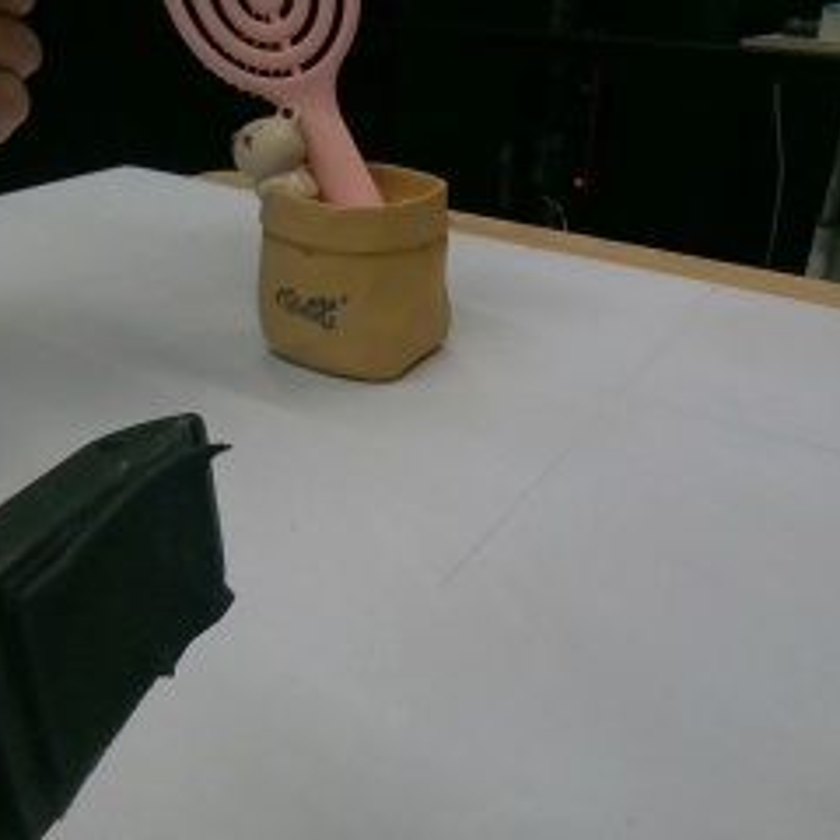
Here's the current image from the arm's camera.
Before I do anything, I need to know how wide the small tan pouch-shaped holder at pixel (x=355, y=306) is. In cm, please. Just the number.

7.6

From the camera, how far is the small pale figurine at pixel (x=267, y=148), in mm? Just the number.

294

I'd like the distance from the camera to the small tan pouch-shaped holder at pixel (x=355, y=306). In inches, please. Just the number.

12.1

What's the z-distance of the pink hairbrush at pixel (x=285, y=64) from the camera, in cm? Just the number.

29.4

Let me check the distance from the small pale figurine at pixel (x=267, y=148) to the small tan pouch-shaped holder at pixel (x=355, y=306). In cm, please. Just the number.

6.8

